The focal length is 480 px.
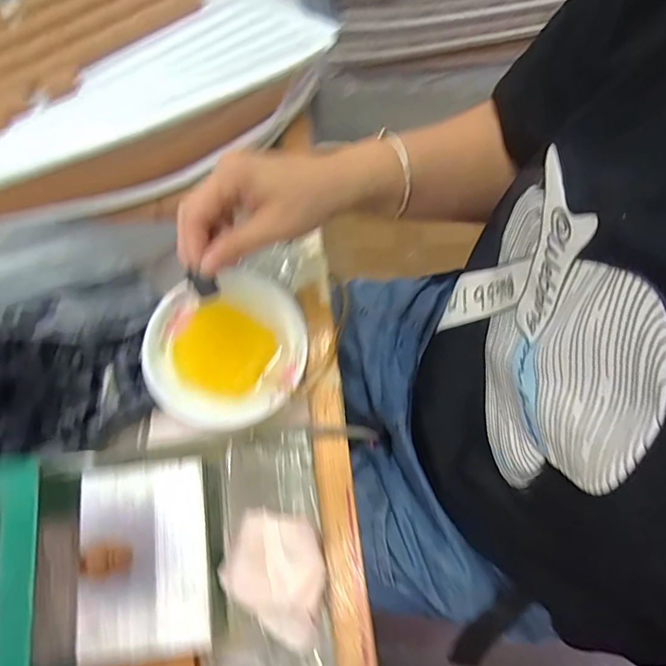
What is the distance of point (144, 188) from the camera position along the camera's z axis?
43.5cm

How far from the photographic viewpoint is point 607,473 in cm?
22.0

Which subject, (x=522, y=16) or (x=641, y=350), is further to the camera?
(x=522, y=16)

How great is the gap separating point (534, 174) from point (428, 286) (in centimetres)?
29.7

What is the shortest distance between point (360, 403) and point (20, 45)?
501 millimetres

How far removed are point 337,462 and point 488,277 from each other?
17.8 cm

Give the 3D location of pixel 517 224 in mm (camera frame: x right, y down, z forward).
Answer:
(109, -63, 288)

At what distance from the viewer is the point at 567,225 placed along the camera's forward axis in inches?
9.77

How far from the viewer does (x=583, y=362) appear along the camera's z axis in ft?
0.771

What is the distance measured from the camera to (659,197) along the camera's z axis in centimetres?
19.7

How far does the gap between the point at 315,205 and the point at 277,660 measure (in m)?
0.329

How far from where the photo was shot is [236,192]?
1.042 feet

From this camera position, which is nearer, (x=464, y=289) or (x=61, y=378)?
(x=464, y=289)

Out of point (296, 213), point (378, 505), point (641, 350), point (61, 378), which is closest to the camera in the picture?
point (641, 350)

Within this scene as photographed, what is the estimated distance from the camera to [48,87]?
0.475m

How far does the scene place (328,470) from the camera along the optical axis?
1.227 ft

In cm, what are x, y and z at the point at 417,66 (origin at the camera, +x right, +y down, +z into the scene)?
(14.1, -44.2, 82.9)

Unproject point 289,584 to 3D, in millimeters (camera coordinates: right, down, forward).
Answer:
(-32, 183, 341)

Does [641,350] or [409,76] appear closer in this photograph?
[641,350]

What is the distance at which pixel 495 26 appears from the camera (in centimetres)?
80.7

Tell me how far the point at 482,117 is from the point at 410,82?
52.1cm

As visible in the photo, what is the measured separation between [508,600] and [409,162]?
35.5 centimetres

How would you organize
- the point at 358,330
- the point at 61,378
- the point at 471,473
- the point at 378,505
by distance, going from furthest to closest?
the point at 358,330 > the point at 378,505 > the point at 61,378 > the point at 471,473
